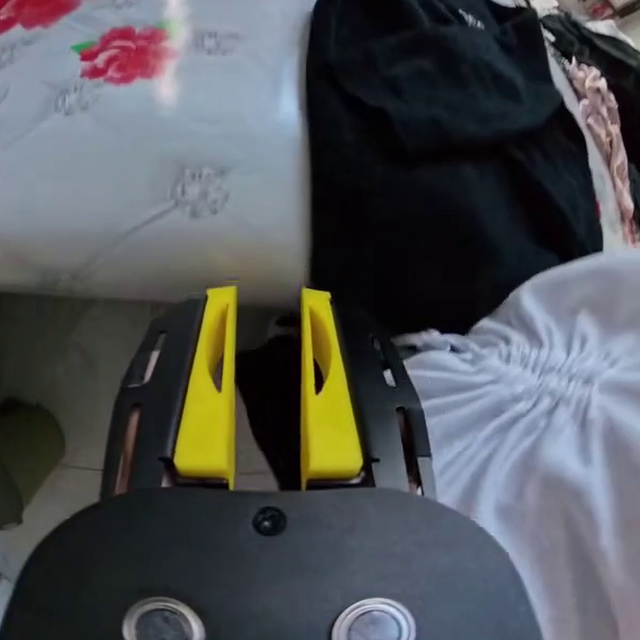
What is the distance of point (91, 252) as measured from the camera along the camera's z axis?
0.522 feet

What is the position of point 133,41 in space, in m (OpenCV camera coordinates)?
(-0.152, -0.238, 0.146)

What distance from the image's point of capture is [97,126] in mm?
142

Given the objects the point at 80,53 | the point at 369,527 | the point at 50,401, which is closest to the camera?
the point at 369,527

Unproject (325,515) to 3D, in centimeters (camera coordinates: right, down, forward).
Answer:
(0.2, 3.9, 5.2)

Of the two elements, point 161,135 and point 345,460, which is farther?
point 161,135

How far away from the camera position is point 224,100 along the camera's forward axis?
0.590 feet

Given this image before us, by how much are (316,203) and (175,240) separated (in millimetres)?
103

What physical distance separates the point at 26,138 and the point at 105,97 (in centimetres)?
7.0

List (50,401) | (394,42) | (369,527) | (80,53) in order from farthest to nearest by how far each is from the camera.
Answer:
(50,401) → (394,42) → (80,53) → (369,527)

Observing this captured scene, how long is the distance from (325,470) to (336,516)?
0.015 metres

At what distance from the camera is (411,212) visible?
219mm

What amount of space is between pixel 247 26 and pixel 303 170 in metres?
0.171

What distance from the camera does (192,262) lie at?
180mm

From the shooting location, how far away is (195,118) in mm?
171

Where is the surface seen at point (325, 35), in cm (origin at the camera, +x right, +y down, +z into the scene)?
(1.7, -26.4, 19.8)

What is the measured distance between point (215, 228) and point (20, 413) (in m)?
1.080

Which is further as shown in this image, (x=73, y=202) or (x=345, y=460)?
(x=73, y=202)

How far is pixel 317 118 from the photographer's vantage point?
20.3cm

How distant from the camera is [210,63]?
0.572 feet

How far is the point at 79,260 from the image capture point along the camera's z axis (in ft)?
0.520

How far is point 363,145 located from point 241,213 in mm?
114

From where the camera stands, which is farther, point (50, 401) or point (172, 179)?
point (50, 401)
